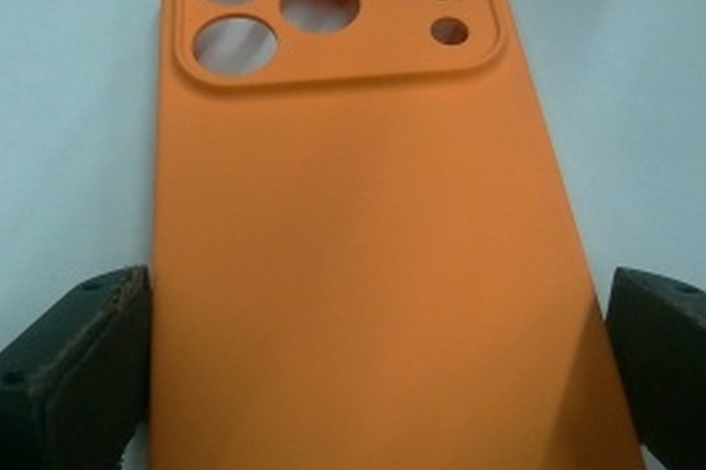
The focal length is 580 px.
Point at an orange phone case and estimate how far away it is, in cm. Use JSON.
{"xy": [395, 436], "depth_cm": 7.8}
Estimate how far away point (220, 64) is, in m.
0.123
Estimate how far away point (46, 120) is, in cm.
12.4
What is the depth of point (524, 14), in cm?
13.7
